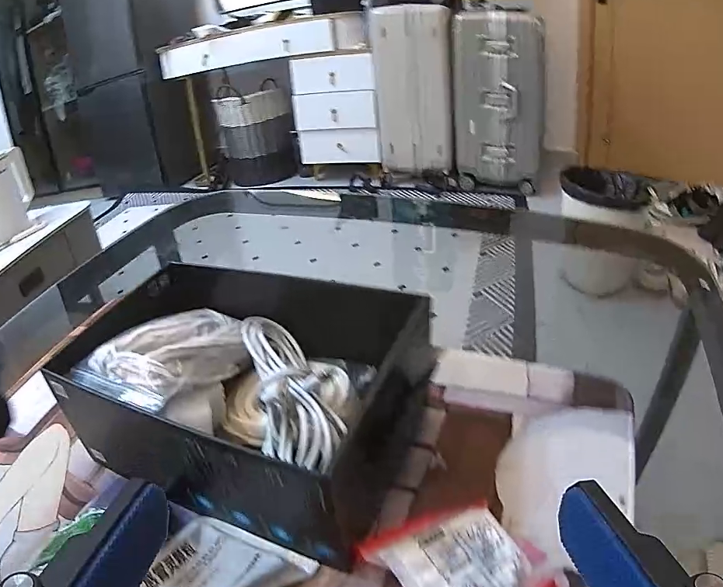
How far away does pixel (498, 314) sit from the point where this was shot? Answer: 39.9 cm from the camera.
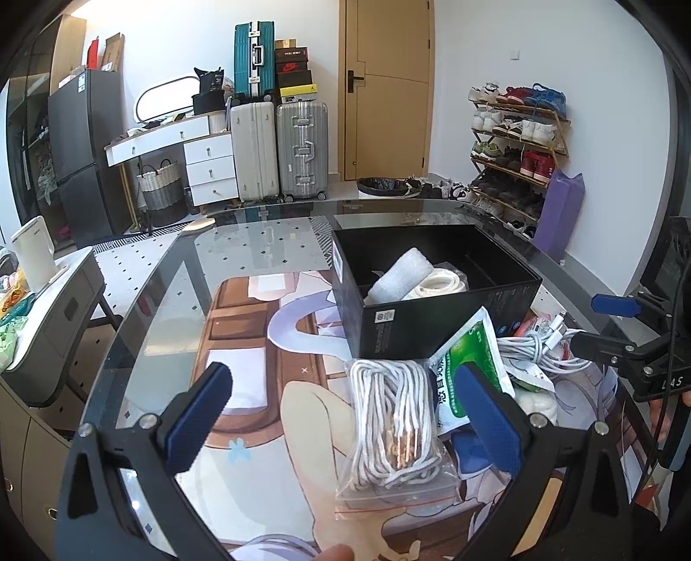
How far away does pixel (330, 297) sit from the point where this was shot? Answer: 29.0 cm from the camera.
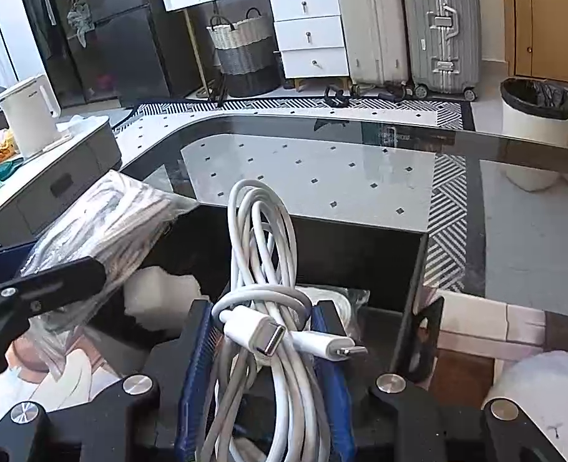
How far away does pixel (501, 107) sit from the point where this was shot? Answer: 151.9 cm from the camera.
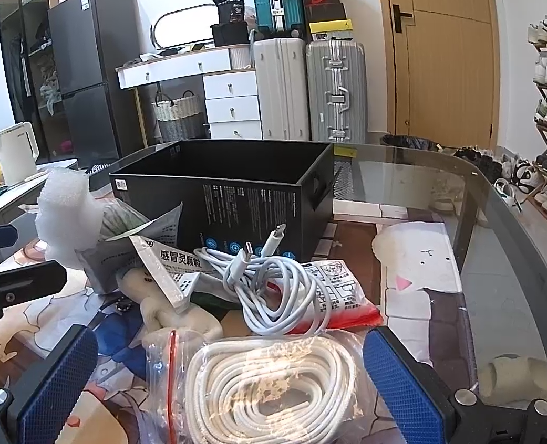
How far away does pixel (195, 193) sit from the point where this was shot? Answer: 23.2 cm from the camera.
